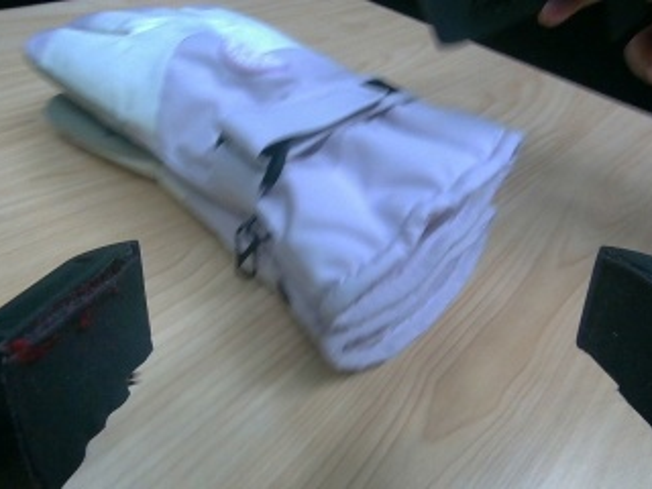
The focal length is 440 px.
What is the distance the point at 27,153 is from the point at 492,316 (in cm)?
26.2

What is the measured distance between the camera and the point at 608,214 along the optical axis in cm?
26.8

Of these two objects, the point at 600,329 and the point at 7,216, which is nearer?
the point at 600,329

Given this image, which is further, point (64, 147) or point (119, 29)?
point (64, 147)

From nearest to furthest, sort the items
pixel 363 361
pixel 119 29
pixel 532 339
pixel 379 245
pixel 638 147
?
pixel 379 245 → pixel 363 361 → pixel 532 339 → pixel 119 29 → pixel 638 147

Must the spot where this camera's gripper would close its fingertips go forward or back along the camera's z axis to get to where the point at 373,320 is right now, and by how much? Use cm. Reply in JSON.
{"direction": "forward", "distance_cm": 4.5}

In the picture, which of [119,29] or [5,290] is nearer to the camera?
[5,290]

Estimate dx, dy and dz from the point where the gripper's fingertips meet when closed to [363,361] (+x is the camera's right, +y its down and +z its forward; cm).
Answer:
(0.6, 3.7, 5.7)

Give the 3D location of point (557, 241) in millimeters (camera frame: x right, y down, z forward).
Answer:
(129, -2, 246)

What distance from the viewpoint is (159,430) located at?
149 millimetres

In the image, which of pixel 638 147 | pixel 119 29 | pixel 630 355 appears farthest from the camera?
pixel 638 147

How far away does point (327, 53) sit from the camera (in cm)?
38.9

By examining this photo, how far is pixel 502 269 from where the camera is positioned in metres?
0.225

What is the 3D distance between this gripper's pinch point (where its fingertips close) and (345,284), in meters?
0.025

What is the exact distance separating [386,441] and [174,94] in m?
0.168

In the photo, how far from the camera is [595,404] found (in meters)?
0.177

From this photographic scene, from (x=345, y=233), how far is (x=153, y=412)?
92mm

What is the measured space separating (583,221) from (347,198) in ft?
0.593

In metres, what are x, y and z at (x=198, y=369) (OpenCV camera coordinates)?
(-0.048, 0.048, 0.167)

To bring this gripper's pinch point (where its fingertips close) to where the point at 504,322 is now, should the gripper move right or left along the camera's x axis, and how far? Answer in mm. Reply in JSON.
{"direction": "right", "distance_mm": 72}

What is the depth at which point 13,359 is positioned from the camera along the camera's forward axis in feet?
0.174

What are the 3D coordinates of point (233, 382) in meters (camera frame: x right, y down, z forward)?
(-0.035, 0.052, 0.165)

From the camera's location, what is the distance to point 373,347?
17.2cm

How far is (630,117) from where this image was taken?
0.365m

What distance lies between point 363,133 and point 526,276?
0.120 metres

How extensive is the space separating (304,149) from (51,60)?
15.9 centimetres

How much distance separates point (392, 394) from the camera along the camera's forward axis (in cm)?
17.0
